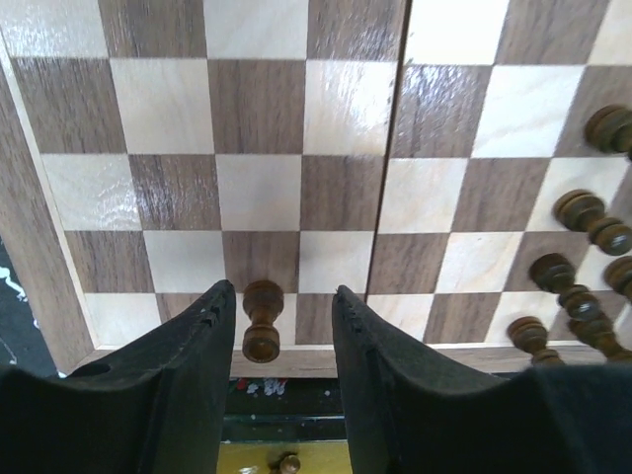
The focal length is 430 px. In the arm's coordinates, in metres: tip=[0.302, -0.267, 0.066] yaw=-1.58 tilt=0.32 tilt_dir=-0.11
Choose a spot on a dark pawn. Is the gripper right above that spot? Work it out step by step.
Dark pawn: at (617, 133)
Spot straight below the gripper: (280, 256)
Offset right in the image ≈ 0.108 m
Offset up in the image ≈ 0.052 m
Image right, in the arm's axes = (cos(yaw), sin(yaw)) = (cos(-1.58), sin(-1.58)) = (-0.009, -1.000)
Image up, in the arm's axes = (-sin(yaw), cos(yaw)) = (1.000, -0.009)
Move = offset right · image right + offset up · image up = 0.108 · (-0.009, -1.000) + 0.052 · (1.000, -0.009) = (0.051, -0.108) m
New position = tip + move = (0.302, -0.267) + (0.051, -0.108) = (0.353, -0.375) m
Distance to move = √(0.051² + (-0.108)²) = 0.119 m
Lined up (within 0.02 m)? 0.119 ≥ 0.02, so no
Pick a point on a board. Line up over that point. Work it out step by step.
Board: at (318, 145)
Spot straight below the gripper: (280, 256)
Offset right in the image ≈ 0.013 m
Offset up in the image ≈ 0.045 m
Image right, in the arm's axes = (cos(yaw), sin(yaw)) = (cos(-1.58), sin(-1.58)) = (-0.009, -1.000)
Image up, in the arm's axes = (-sin(yaw), cos(yaw)) = (1.000, -0.009)
Move = offset right · image right + offset up · image up = 0.013 · (-0.009, -1.000) + 0.045 · (1.000, -0.009) = (0.045, -0.013) m
New position = tip + move = (0.302, -0.267) + (0.045, -0.013) = (0.347, -0.280) m
Distance to move = √(0.045² + (-0.013)²) = 0.047 m
Already lined up (within 0.02 m)? 0.047 ≥ 0.02, so no
